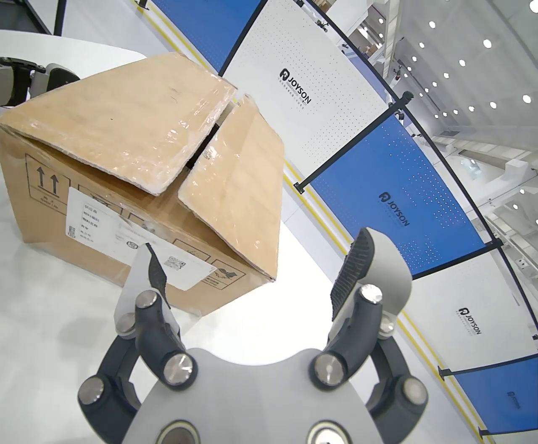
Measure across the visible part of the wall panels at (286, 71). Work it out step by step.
True size ≈ 141.2 cm
Endpoints: (250, 28), (346, 143)
Size in the image = √((346 - 250)² + (143 - 28)²) = 150 px
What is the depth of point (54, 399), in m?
0.18
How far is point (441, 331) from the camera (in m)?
2.18
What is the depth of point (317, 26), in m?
1.60
